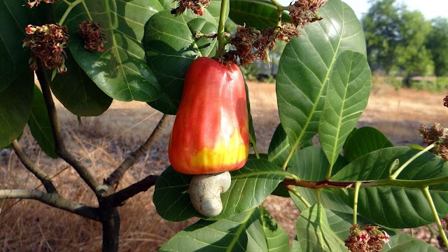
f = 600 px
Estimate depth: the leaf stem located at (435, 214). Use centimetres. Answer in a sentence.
The camera is 39.5 centimetres from the leaf stem located at (435, 214).
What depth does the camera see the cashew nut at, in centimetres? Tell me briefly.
About 39.5 centimetres.
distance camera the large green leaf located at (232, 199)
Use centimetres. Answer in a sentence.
I'd estimate 43.3 centimetres.
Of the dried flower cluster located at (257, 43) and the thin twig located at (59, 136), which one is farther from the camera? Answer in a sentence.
I think the thin twig.
